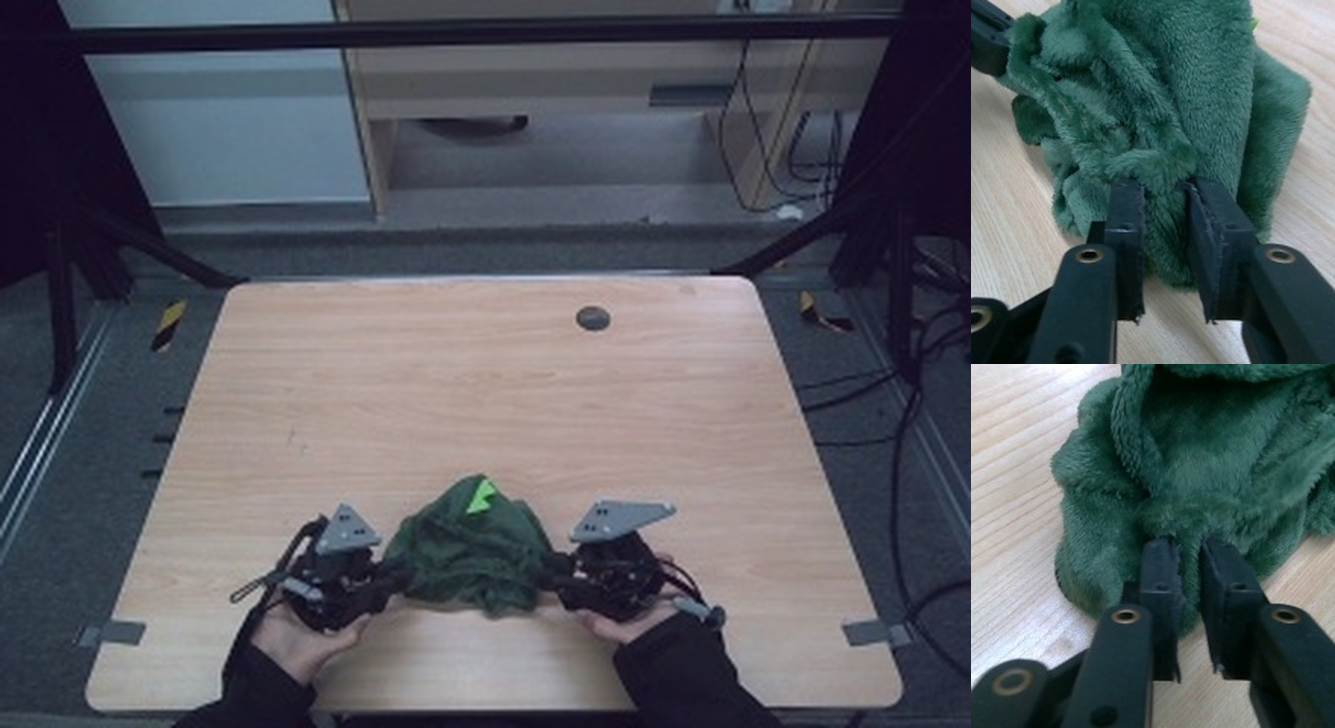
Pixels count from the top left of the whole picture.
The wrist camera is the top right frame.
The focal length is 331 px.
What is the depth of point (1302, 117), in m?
0.134
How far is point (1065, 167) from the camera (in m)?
0.154
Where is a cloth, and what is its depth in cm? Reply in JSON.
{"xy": [1156, 91], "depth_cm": 12.6}
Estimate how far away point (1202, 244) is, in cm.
8.4
